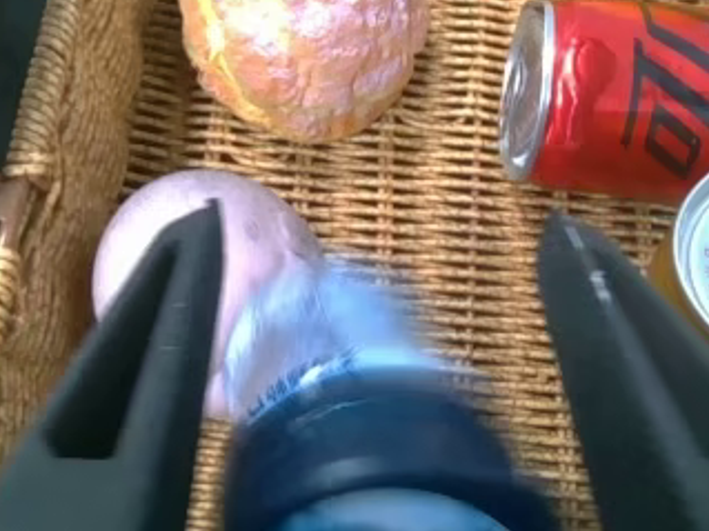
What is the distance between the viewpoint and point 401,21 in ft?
0.684

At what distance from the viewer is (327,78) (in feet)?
0.677

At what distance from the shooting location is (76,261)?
0.193 m

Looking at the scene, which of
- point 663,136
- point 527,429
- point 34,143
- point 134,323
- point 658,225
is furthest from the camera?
point 658,225

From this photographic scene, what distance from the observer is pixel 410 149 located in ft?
0.815

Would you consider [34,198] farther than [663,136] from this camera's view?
No

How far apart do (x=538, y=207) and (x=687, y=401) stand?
0.497 ft

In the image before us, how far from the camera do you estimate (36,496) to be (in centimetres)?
8.1

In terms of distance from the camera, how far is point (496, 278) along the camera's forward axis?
0.776ft

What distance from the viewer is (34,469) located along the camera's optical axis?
0.084m

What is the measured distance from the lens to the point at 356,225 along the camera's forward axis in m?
0.238

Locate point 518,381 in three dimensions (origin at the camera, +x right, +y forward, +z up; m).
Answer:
(0.051, 0.227, -0.036)

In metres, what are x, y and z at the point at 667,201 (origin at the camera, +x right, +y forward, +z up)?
(0.092, 0.216, 0.019)

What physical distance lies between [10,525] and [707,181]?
144 millimetres

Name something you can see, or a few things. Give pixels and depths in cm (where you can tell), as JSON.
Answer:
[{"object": "blue cap", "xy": [385, 505]}, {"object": "sugared bun", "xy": [301, 12], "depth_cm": 19.4}, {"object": "pink ball", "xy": [136, 245]}]

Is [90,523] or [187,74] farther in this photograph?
[187,74]

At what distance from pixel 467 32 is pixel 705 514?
0.211 m
